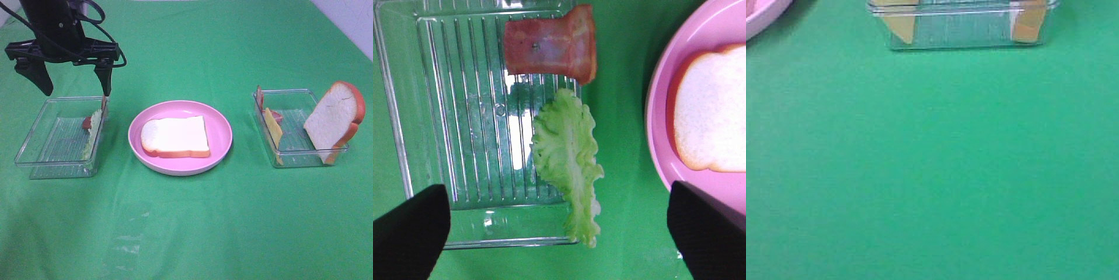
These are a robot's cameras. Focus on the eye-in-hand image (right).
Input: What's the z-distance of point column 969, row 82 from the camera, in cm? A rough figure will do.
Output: Around 42 centimeters
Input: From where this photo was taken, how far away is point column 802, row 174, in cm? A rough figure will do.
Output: Around 39 centimeters
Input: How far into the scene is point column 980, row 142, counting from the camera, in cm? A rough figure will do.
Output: Around 39 centimeters
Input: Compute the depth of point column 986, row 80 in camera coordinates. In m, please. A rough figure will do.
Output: Around 0.42 meters
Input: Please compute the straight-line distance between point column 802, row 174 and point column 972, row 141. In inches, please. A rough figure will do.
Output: Around 4 inches
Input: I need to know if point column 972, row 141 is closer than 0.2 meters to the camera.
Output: No
